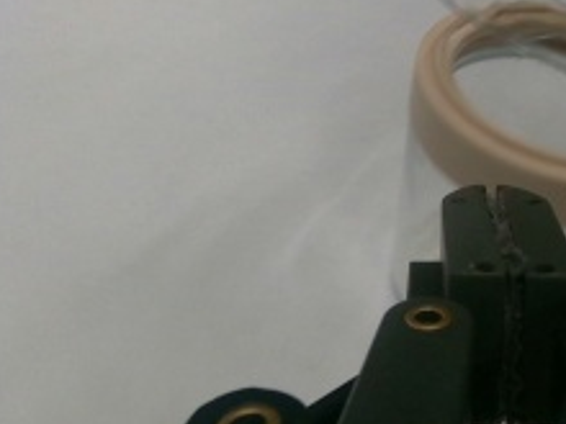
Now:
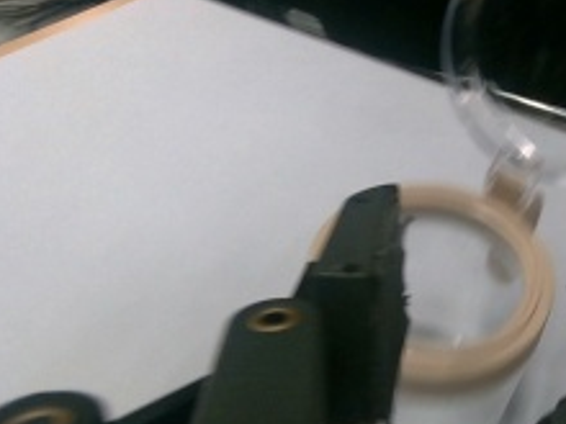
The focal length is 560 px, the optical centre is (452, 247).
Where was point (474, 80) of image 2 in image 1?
out of view
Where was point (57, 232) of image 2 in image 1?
[91, 83]
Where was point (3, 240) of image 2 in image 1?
[32, 86]
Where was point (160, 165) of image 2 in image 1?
[204, 27]
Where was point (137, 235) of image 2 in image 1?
[179, 93]
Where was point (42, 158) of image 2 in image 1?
[74, 10]
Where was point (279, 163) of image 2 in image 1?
[334, 35]
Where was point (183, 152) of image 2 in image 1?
[229, 17]
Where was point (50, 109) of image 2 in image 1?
out of view
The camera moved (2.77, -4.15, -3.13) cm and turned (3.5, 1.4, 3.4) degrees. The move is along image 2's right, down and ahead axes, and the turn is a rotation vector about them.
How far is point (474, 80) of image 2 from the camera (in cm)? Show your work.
Same point in image 1: out of view, so can't triangulate
Depth ≈ 19.8 cm
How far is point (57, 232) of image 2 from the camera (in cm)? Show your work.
Same point in image 1: (91, 83)
Lens distortion: small
Corrected for the turn = (91, 83) rotated by (-3.5, -1.4, -3.4) degrees = (69, 139)
Parallax in y = 139 - 232 = -93 px
Pixels from centre = 139 - 247 = -108 px
Depth = (focal length * move down - pixels from centre * move ahead) / parallax = (560 * (-4.15) - (-108) * (-3.13)) / (-93) = (-2324 - 338.04) / (-93) = -2662.04 / (-93) = 28.6 cm
